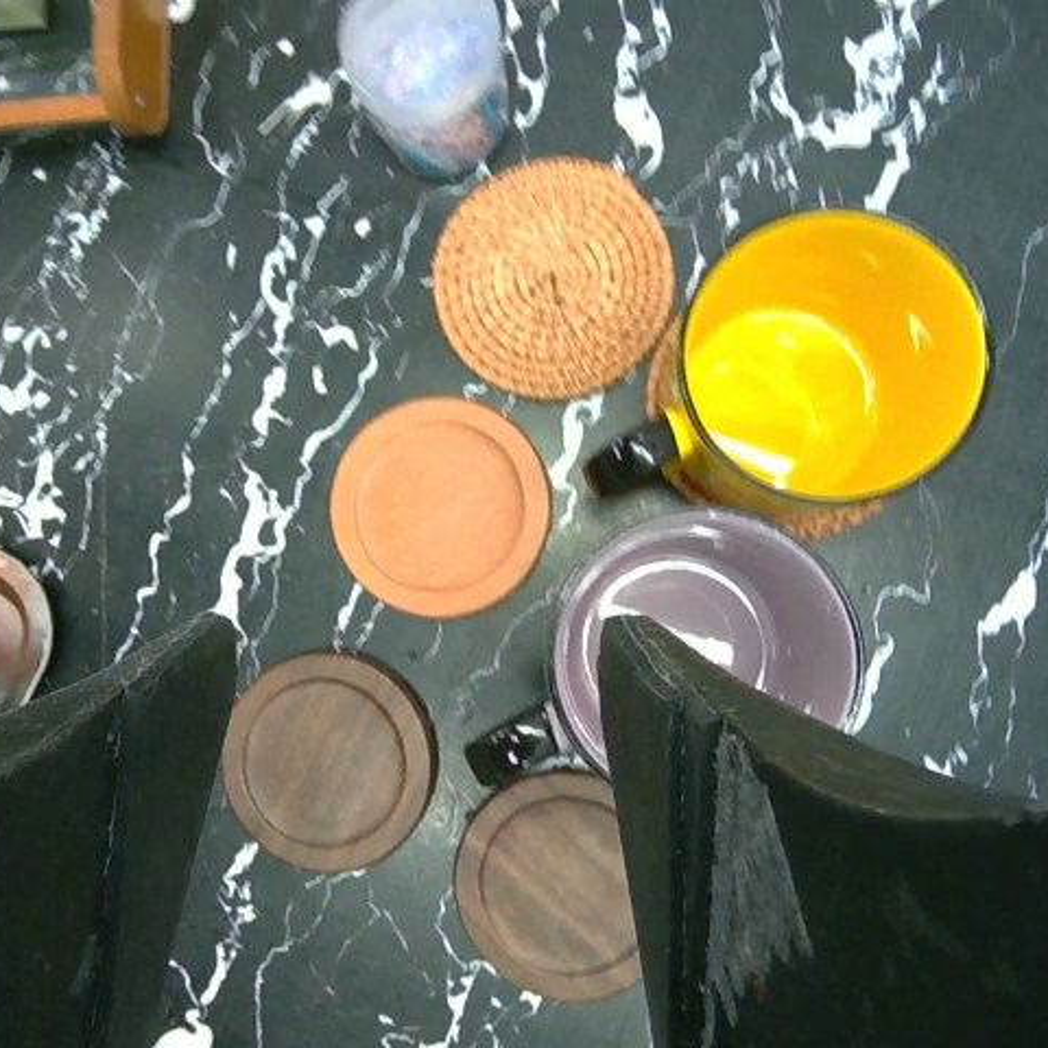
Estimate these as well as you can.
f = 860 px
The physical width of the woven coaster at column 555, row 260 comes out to 96mm.
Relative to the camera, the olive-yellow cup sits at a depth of 321mm.
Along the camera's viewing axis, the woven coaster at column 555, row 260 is 347mm out.
